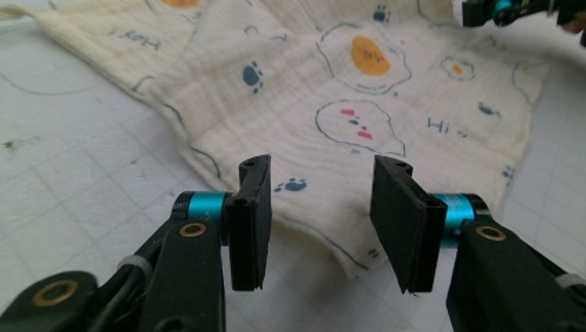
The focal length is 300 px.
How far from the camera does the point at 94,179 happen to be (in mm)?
130

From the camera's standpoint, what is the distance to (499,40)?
11.43 inches

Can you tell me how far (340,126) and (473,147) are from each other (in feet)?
0.29

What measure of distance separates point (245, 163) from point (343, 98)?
4.45 inches

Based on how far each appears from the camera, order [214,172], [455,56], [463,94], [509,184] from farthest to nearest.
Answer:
[455,56], [463,94], [509,184], [214,172]

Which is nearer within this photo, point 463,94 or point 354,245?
point 354,245

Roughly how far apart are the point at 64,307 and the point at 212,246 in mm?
26

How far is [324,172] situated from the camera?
15.1 cm

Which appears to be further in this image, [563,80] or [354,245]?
[563,80]

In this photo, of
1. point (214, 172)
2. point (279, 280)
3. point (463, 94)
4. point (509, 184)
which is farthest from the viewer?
point (463, 94)

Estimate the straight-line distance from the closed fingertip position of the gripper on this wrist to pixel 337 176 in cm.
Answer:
3.5

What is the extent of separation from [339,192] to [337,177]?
11 mm

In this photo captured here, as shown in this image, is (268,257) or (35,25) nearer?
(268,257)

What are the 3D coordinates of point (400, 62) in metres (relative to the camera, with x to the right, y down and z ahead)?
(0.081, -0.079, 0.228)

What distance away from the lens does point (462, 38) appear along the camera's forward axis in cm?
27.2

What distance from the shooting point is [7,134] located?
135 mm

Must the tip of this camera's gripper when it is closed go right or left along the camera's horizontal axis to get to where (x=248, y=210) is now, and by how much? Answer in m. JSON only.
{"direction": "left", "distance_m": 0.020}

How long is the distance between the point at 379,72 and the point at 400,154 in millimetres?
75

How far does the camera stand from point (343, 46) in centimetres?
21.6

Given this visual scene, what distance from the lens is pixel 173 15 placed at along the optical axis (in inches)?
8.61

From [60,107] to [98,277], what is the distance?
95 mm

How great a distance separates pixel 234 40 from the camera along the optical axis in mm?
159

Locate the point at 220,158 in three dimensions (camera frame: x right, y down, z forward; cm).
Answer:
(-3.4, -0.4, 14.2)

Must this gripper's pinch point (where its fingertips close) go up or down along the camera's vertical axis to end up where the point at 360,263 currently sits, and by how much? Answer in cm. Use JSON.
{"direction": "down", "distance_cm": 3.3}

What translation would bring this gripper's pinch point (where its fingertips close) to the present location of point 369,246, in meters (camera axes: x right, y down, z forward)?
(0.023, 0.027, 0.015)

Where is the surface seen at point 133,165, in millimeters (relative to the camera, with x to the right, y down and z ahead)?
(-73, 0, 137)

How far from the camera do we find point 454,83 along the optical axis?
229 millimetres
